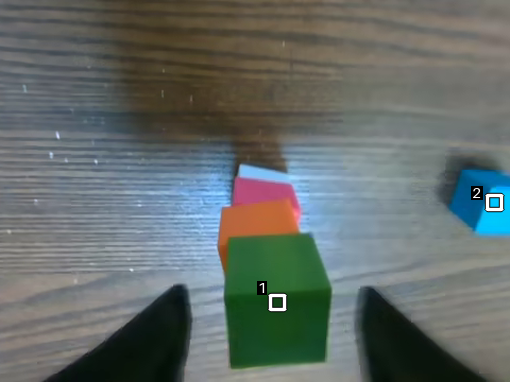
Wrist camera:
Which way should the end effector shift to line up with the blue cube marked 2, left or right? Looks like right.
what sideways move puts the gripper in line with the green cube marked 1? Something like 0.1 cm to the right.
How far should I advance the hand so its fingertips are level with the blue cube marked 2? Something like 7.7 cm.
